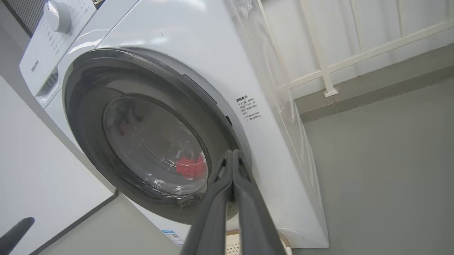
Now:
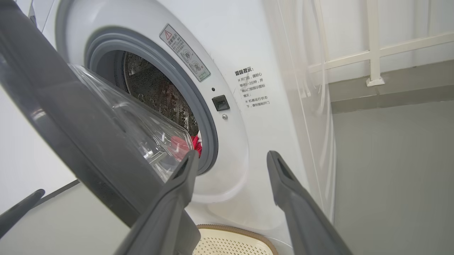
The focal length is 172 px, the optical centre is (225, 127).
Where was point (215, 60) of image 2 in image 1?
[222, 93]
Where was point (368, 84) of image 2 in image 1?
[325, 95]
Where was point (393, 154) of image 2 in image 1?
[356, 146]
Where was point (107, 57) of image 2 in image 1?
[123, 100]
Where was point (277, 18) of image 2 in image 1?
[258, 66]
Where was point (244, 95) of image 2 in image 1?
[243, 113]
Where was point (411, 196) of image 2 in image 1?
[376, 175]
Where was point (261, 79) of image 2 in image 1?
[253, 102]
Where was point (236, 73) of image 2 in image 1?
[237, 100]
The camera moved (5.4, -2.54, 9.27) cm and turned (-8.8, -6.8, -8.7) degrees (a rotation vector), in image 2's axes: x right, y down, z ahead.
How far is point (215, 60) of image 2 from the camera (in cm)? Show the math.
Match in image 1: (222, 93)
Lens distortion: small
Without the rotation = (222, 93) rotated by (8.8, 6.8, 8.7) degrees = (250, 66)
Disparity in x = 250 - 215 = 35 px
Pixels from centre = 250 - 225 = 25 px
Depth = (focal length * move right - pixels from centre * move ahead) / disparity = (172 * 5.4 - 25 * 9.27) / 35 = (928.8 - 231.75) / 35 = 697.05 / 35 = 19.9 cm
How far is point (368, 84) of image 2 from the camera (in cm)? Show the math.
Match in image 1: (325, 95)
Lens distortion: too large to triangulate
Depth by eye: about 81.1 cm
